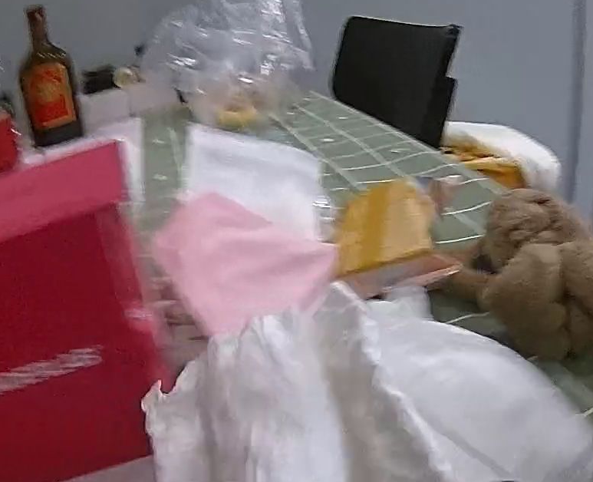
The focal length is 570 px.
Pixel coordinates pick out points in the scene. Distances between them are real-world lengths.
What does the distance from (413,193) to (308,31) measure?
93.5 cm

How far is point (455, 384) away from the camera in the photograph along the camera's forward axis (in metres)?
0.156

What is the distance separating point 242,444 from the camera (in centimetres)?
14.2

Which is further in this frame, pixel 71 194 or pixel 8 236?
pixel 71 194

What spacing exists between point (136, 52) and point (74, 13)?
15.6cm

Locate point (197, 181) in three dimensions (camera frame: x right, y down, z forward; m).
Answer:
(-0.058, -0.036, 0.339)

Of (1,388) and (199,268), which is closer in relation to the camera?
(1,388)

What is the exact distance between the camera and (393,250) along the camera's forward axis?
305 mm

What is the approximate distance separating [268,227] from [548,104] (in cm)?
135.3

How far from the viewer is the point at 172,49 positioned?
31.11 inches

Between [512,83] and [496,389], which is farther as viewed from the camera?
[512,83]

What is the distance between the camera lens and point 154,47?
32.36 inches

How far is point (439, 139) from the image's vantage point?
765mm

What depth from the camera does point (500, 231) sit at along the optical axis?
1.052 ft

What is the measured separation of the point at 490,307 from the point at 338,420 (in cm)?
15.7

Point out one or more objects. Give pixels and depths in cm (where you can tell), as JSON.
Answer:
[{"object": "red carton", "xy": [13, 350], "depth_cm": 20.6}, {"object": "crumpled white plastic bag", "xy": [367, 427]}]

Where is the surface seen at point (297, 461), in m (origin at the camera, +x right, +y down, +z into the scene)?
(0.000, 0.055, 0.137)

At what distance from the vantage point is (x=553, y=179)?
1.100 metres
